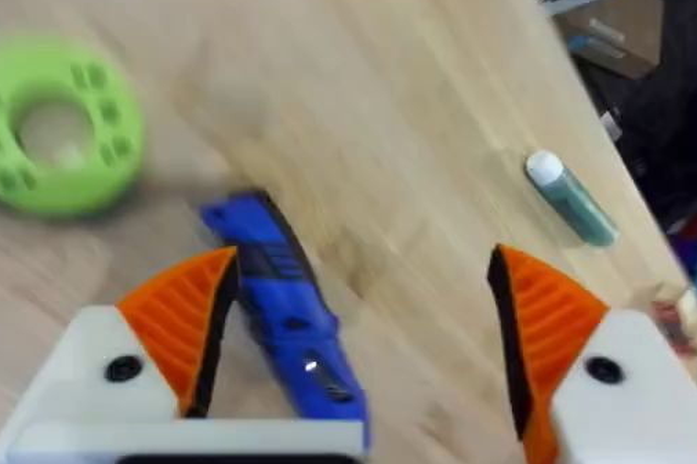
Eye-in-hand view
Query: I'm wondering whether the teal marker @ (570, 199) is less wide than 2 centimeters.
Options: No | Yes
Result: No
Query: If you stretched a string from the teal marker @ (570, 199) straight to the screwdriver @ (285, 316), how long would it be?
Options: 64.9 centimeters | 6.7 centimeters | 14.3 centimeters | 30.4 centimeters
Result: 30.4 centimeters
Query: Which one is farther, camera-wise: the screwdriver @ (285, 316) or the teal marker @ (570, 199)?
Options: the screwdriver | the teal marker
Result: the teal marker
